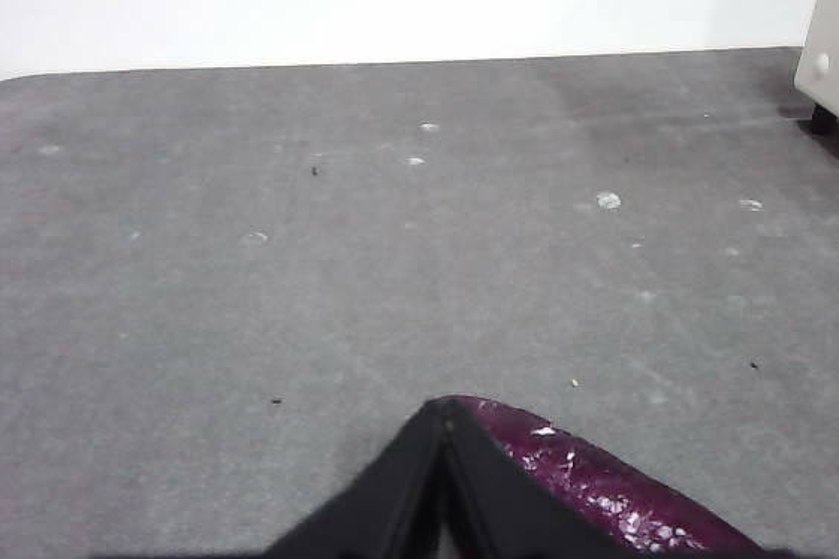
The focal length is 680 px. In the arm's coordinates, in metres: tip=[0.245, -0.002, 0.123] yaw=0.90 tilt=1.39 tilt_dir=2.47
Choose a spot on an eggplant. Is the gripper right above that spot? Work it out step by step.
Eggplant: pixel (592, 483)
Going straight down, the gripper lands: below the image
Error right in the image ≈ 0.047 m
Error up in the image ≈ 0.059 m
Image right, in the arm's axes = (cos(yaw), sin(yaw)) = (cos(0.90), sin(0.90)) = (0.622, 0.783)
Image up, in the arm's axes = (-sin(yaw), cos(yaw)) = (-0.783, 0.622)
Move = error right · image right + error up · image up = 0.047 · (0.622, 0.783) + 0.059 · (-0.783, 0.622) = (-0.017, 0.073) m
Goal = tip + move = (0.245, -0.002) + (-0.017, 0.073) = (0.228, 0.071) m
Distance to move = √((-0.017)² + 0.073²) = 0.075 m
Lined up (within 0.02 m)? 0.075 ≥ 0.02, so no
